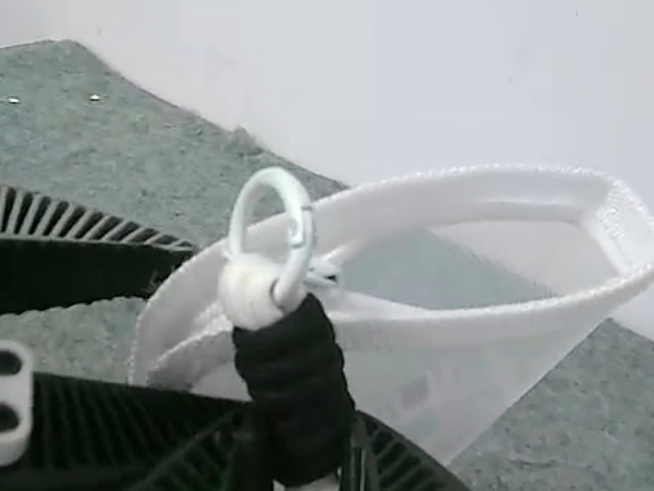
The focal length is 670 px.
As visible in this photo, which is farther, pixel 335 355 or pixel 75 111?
pixel 75 111

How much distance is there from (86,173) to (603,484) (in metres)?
0.432

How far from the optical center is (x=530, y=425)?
397mm

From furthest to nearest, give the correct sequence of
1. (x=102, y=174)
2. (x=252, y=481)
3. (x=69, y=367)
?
(x=102, y=174), (x=69, y=367), (x=252, y=481)

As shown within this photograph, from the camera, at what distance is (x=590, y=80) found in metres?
0.436

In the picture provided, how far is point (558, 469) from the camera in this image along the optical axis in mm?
375

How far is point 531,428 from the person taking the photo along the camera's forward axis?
0.395 metres

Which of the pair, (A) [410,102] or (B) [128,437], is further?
(A) [410,102]

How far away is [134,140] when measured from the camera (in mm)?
591

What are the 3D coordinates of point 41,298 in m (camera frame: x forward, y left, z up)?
(0.155, 0.064, -0.012)

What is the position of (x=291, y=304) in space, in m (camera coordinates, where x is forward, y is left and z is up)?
(0.116, 0.006, -0.010)

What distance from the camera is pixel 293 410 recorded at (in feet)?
0.388

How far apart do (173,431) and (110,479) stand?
18 mm

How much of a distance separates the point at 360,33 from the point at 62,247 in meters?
0.407

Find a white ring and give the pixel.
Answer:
[273, 176]

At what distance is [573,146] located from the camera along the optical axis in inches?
18.11

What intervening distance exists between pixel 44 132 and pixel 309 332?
53.4 cm

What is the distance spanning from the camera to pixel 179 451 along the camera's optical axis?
10.9 cm
